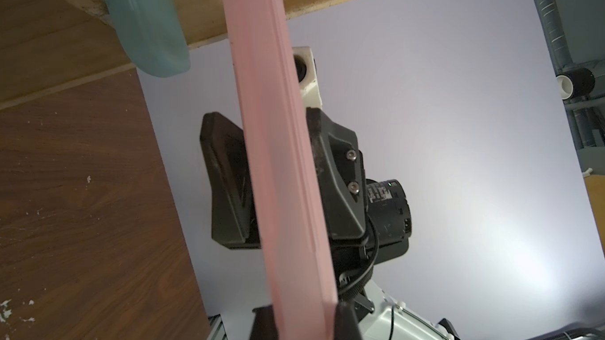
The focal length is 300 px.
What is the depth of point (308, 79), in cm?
23.3
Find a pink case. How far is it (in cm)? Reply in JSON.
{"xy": [305, 322], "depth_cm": 8.7}
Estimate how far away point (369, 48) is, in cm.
70.3
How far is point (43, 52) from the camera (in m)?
0.268
